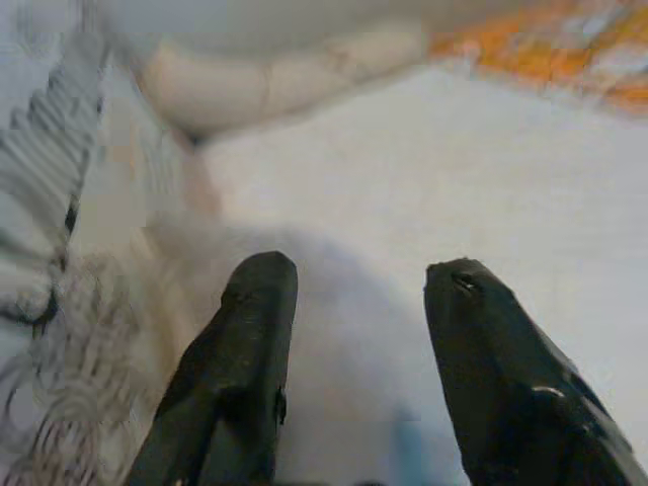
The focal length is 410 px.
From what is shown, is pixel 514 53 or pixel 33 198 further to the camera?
pixel 514 53

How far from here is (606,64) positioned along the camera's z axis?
2.874 feet

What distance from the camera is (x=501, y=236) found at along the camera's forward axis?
21.38 inches

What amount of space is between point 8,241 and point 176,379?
170 millimetres

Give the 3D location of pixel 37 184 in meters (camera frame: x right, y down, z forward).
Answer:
(-0.167, -0.037, 0.234)

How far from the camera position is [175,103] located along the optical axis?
0.831 meters

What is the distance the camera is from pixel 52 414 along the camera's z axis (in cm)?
15.3

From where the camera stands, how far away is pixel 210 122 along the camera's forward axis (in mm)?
858

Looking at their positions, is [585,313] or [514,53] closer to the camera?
[585,313]

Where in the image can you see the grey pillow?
(344, 333)

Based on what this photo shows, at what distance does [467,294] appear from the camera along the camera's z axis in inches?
3.17

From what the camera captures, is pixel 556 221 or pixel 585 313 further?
pixel 556 221

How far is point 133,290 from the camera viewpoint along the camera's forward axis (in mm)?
268

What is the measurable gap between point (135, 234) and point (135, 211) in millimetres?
44

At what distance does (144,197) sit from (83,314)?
0.787 ft

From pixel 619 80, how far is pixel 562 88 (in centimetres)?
10.1

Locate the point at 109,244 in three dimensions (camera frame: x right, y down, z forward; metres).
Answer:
(-0.148, -0.002, 0.276)

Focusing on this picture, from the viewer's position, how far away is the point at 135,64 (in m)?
0.868
